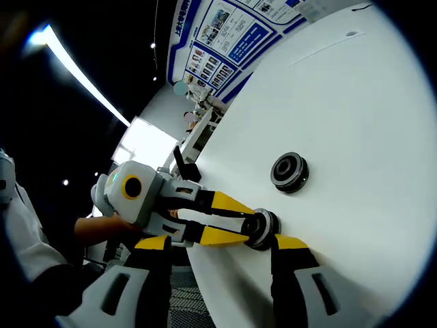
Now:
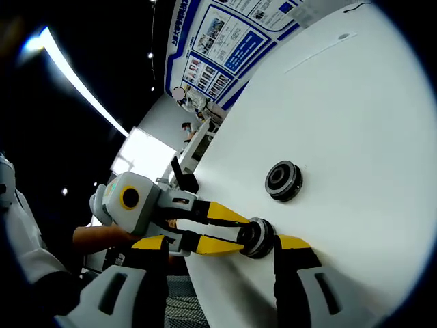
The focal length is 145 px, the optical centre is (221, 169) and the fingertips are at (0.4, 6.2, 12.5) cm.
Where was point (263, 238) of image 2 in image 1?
[268, 230]
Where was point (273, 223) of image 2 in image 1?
[278, 215]
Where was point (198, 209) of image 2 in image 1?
[202, 199]
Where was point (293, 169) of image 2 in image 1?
[300, 161]
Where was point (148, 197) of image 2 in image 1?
[151, 186]
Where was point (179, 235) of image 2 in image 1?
[182, 225]
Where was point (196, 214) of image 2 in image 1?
[200, 204]
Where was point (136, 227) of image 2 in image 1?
[138, 218]
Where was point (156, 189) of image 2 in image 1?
[158, 179]
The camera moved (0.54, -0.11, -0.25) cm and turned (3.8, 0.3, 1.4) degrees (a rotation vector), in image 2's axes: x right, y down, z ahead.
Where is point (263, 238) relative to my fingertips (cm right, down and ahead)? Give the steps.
Match in image 1: (268, 230)
Lens distortion: too large to triangulate
Estimated depth ≈ 11.7 cm
Right of the camera ≈ 3.8 cm
Down from the camera ≈ 6.3 cm
Offset = (right, down, depth) − fingertips = (3.8, 6.3, 11.7) − (0.4, 6.2, 12.5) = (3.4, 0.1, -0.8) cm
Between the fingers? maybe
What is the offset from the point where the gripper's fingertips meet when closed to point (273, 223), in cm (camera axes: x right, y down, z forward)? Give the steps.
Match in image 1: (278, 215)
Lens distortion: small
Corrected for the turn = (278, 215) rotated by (-3.8, -0.3, -1.4) degrees = (280, 224)
Disparity in x = 280 − 273 = 7 px, too small to triangulate
Estimated depth ≈ 13.9 cm
Right of the camera ≈ 5.5 cm
Down from the camera ≈ 5.7 cm
Offset = (right, down, depth) − fingertips = (5.5, 5.7, 13.9) − (0.4, 6.2, 12.5) = (5.1, -0.5, 1.4) cm
Between the fingers? no
